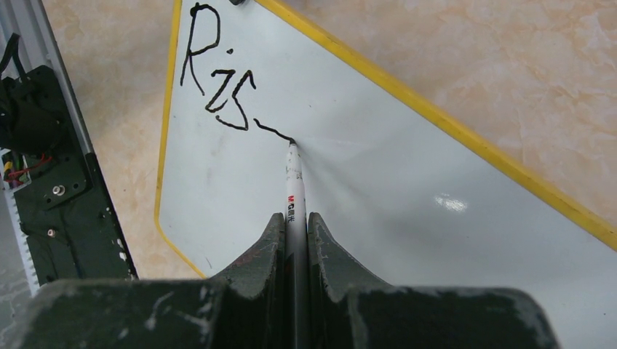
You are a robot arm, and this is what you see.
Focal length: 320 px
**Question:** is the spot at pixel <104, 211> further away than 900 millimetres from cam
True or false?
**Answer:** false

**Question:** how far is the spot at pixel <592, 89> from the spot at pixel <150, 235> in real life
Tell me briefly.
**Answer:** Somewhere around 531 millimetres.

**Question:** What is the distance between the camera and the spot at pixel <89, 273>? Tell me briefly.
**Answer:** Depth: 380 millimetres.

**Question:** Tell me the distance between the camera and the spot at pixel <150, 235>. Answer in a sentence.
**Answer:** The depth is 381 millimetres.

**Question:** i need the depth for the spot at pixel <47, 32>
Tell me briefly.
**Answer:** 455 millimetres or so.

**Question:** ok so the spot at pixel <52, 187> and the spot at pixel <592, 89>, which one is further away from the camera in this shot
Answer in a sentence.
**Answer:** The spot at pixel <52, 187> is the farther one.

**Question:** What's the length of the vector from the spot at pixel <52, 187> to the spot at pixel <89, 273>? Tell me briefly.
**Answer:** Around 123 millimetres, point to point.

